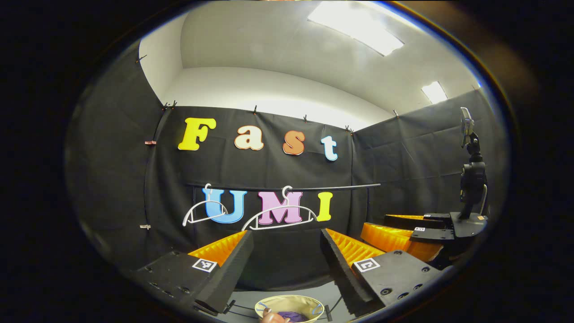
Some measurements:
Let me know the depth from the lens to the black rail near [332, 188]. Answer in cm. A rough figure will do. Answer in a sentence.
From the lens, the black rail near [332, 188] is about 56cm away.
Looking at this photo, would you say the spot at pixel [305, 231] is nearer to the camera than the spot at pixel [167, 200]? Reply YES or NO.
NO
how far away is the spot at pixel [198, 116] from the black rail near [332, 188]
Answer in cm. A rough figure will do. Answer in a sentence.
A straight line from the black rail near [332, 188] to the spot at pixel [198, 116] would be 120cm long.
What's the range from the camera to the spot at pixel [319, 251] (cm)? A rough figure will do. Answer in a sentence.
From the viewpoint of this photo, the spot at pixel [319, 251] is 102cm away.
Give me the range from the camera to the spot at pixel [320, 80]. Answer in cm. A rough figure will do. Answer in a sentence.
The photo places the spot at pixel [320, 80] at a depth of 208cm.
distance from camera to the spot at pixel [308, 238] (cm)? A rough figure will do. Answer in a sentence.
Along the camera's viewing axis, the spot at pixel [308, 238] is 104cm out.
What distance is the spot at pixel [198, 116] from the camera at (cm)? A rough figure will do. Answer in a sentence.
Seen from the camera, the spot at pixel [198, 116] lies at a depth of 101cm.
